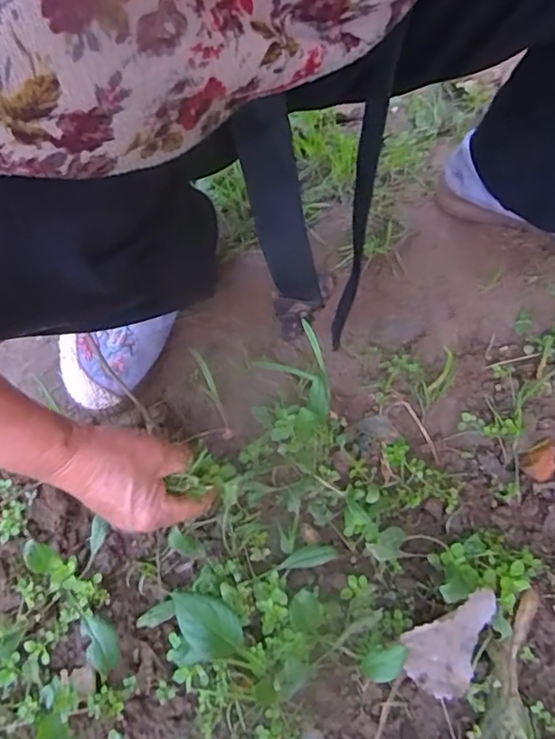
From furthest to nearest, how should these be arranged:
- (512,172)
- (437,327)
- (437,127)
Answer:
(437,127)
(437,327)
(512,172)

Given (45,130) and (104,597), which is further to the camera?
(104,597)

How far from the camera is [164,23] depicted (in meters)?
0.175

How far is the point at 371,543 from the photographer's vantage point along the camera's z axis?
46.1 cm

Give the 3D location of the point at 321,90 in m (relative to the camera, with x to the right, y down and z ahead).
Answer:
(0.029, -0.185, 0.395)

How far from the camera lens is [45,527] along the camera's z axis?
1.675ft

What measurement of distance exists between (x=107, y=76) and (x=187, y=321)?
1.259 ft

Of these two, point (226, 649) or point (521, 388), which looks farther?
point (521, 388)

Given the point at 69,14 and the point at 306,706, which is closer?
the point at 69,14

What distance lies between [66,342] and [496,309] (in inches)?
15.34

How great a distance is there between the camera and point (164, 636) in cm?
47.4

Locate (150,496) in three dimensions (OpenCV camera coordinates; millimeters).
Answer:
(-88, 88, 411)

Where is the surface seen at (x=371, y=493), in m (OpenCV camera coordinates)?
(0.078, 0.102, 0.489)

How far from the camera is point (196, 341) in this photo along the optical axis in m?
0.553

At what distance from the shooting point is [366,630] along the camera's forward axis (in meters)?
0.450

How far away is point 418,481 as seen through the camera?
1.705 feet

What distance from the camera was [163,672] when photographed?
45.9 cm

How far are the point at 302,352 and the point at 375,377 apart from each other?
0.236 feet

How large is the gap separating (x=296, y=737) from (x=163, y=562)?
0.168 m

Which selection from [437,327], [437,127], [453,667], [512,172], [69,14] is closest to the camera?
[69,14]

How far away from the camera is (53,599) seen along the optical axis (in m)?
0.479

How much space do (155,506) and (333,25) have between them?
313mm

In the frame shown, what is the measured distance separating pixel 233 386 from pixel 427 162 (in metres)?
0.335
